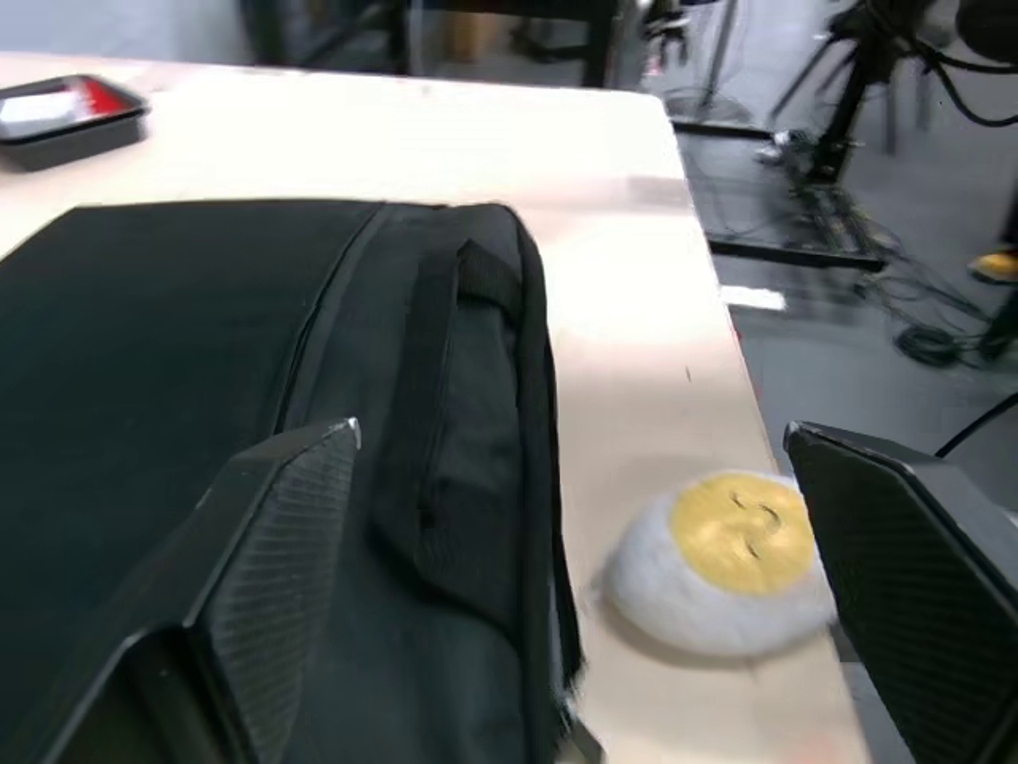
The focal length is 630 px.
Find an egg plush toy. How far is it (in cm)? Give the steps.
Location: (716, 572)
Edges: (687, 487), (737, 656)
Apparent span = sqrt((737 - 687)^2 + (656 - 487)^2) = 176 px
Actual span: about 6.3 cm
Distance from the camera = focal length * actual span / apparent span = 630 * 6.3 / 176 = 22.6 cm
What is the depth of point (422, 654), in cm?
17.2
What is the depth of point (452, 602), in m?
0.18
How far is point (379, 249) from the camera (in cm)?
30.5
